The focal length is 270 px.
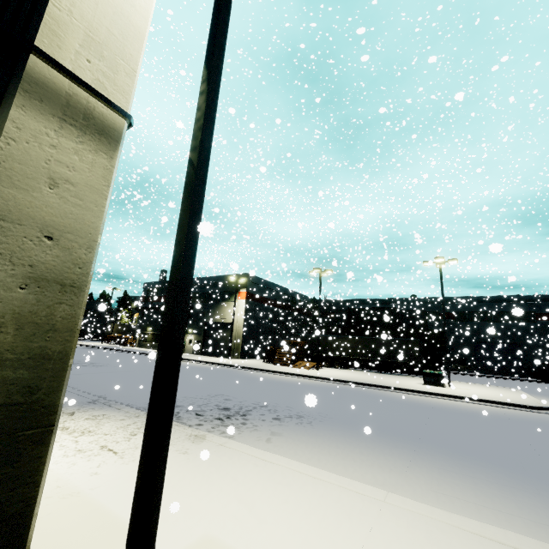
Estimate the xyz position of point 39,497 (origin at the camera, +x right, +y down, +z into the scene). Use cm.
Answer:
(-203, 192, 237)

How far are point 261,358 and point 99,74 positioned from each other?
37058 mm

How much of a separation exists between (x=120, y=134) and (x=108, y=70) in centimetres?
70

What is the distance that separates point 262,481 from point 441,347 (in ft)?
113

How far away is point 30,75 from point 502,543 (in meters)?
7.65

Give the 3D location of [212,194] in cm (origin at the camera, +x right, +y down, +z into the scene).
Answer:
(-297, -383, 1311)

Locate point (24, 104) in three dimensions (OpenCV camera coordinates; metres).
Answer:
(-2.25, -1.53, 2.47)

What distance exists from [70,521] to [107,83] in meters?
5.38

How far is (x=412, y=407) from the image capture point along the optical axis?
13.7 metres

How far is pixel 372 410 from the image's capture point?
1229 centimetres

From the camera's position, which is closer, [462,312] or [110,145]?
[110,145]

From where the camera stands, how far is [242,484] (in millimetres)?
4727

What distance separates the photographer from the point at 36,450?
7.77ft

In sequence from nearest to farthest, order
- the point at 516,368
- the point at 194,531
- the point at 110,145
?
1. the point at 110,145
2. the point at 194,531
3. the point at 516,368

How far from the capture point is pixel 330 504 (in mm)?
4285

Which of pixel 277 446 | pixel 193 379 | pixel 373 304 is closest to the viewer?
pixel 277 446

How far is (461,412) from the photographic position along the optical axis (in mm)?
13258

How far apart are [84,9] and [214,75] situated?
1434mm

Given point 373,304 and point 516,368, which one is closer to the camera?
point 516,368

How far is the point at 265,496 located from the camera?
4.38 metres

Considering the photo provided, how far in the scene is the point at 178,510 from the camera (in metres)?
3.88

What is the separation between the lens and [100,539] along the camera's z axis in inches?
127

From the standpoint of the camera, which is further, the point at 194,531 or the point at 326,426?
the point at 326,426
